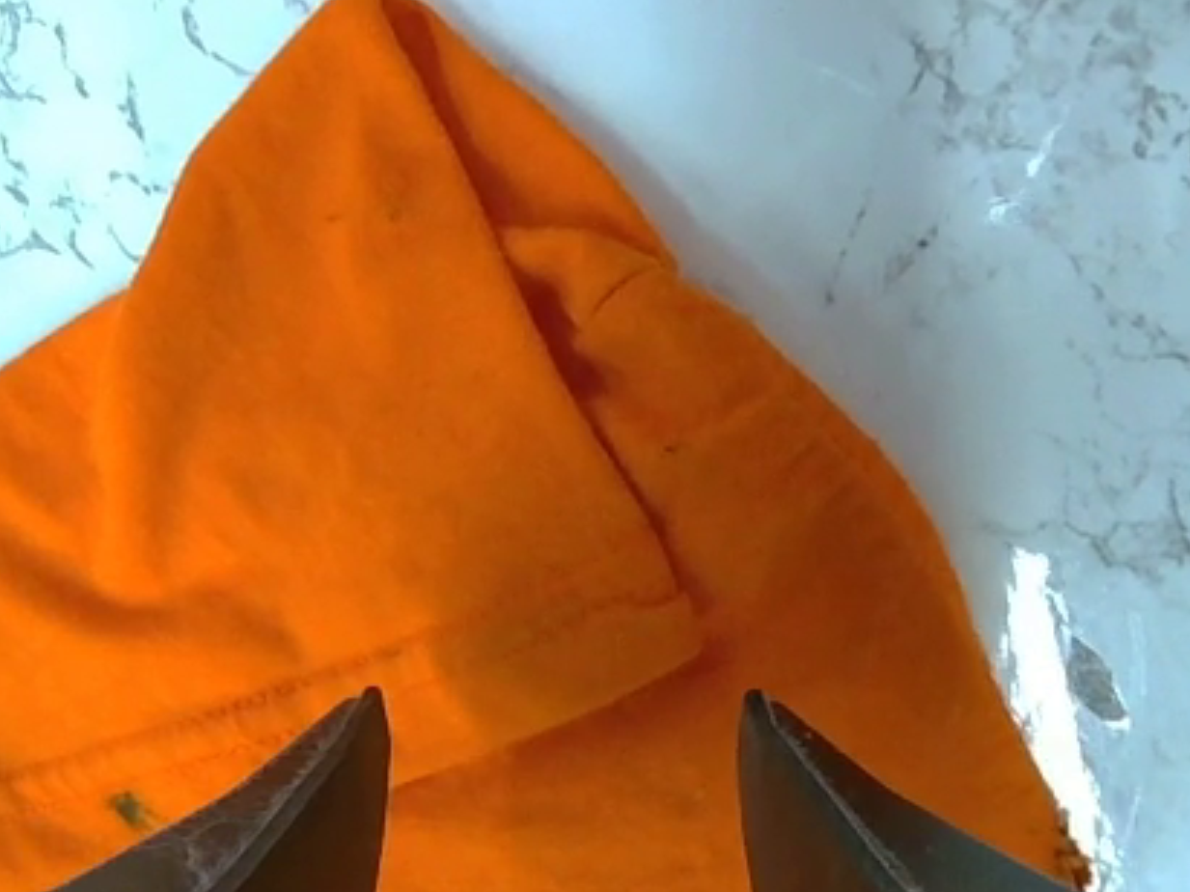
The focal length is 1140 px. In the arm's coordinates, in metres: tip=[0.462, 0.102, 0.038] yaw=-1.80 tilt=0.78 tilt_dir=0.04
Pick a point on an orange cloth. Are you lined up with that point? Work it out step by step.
Orange cloth: pixel (409, 424)
Where the gripper would land if lowered straight down: (584, 703)
Error right in the picture ≈ -0.026 m
Error up in the picture ≈ 0.040 m
Picture right, in the arm's axes = (cos(yaw), sin(yaw)) = (cos(-1.80), sin(-1.80)) = (-0.227, -0.974)
Picture up, in the arm's axes = (-sin(yaw), cos(yaw)) = (0.974, -0.227)
Move = error right × picture right + error up × picture up = -0.026 × (-0.227, -0.974) + 0.040 × (0.974, -0.227) = (0.045, 0.016) m
Target = tip + move = (0.462, 0.102) + (0.045, 0.016) = (0.507, 0.118) m
Length of the move = √(0.045² + 0.016²) = 0.048 m
Lined up (within 0.02 m)? 0.048 ≥ 0.02, so no
